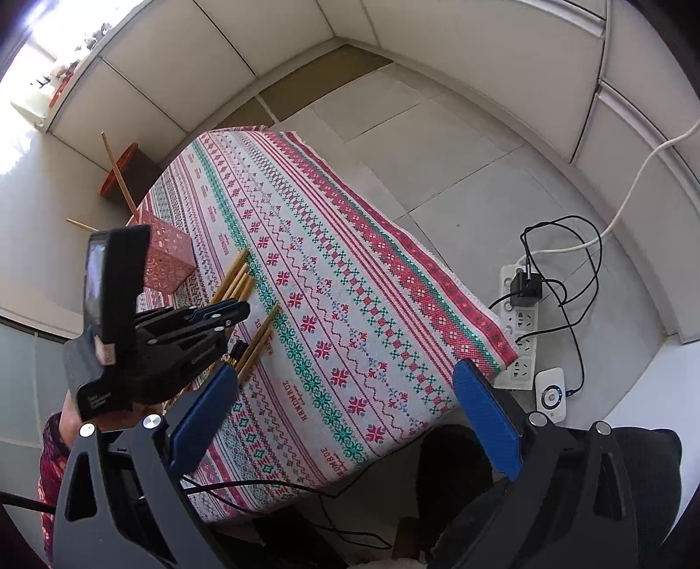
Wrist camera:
- Along the viewing direction, how far away is the spot at (x=253, y=321)? Answer in a sentence.
- The picture puts the spot at (x=253, y=321) at a depth of 26.6 cm.
- From the camera's viewpoint, is the spot at (x=524, y=338) closer in than the spot at (x=249, y=447)? (Y/N)
- N
- Judging from the image, how far is the spot at (x=524, y=338) from the spot at (x=260, y=338)? Answer in a sentence.
- The vector from the spot at (x=524, y=338) to the spot at (x=260, y=338) has a length of 38.6 cm.
- Could you estimate how much farther the spot at (x=198, y=140) is from the camera than the spot at (x=260, y=338)? Answer in a sentence.
- Seen from the camera, the spot at (x=198, y=140) lies further off than the spot at (x=260, y=338) by about 19.0 cm.
- Estimate depth: the spot at (x=519, y=239). Answer in a sentence.
- The spot at (x=519, y=239) appears at a camera distance of 43.0 cm.
- Report the depth value at the spot at (x=557, y=247). Answer in a sentence.
- The distance from the camera to the spot at (x=557, y=247) is 39.4 cm.
- Any idea how far the spot at (x=519, y=239) is from the spot at (x=253, y=321)? Answer in a sentence.
- A string stretched from the spot at (x=519, y=239) to the spot at (x=253, y=321) would measure 47.3 cm.
